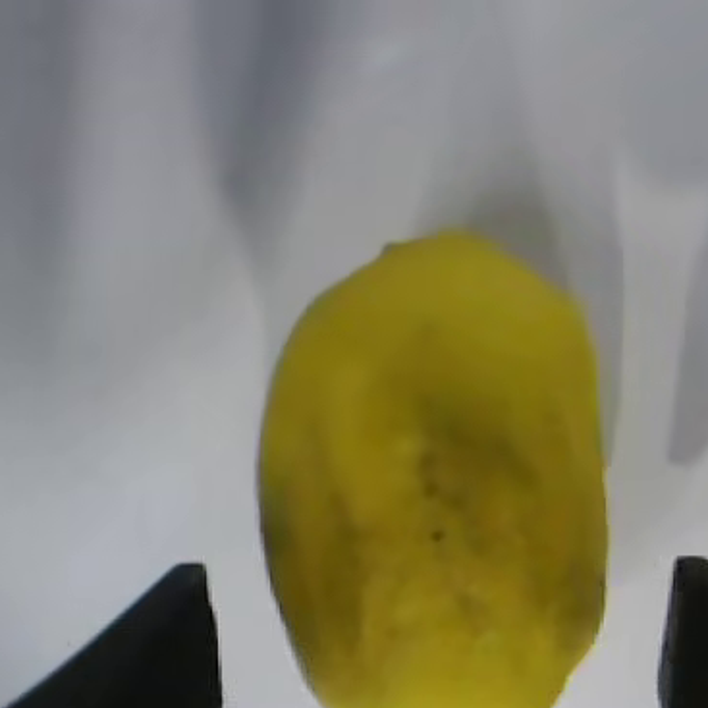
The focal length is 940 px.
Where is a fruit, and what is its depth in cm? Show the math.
Pixel: (431, 496)
Edges: (260, 507), (605, 489)
Apparent size = √((605 - 260)² + (507 - 489)²) = 345 px
Actual size ≈ 4.4 cm
Depth = focal length × actual size / apparent size = 940 × 4.4 / 345 = 12.0 cm
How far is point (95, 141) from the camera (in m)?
0.147
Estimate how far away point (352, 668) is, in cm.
11.7
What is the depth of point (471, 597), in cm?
11.3
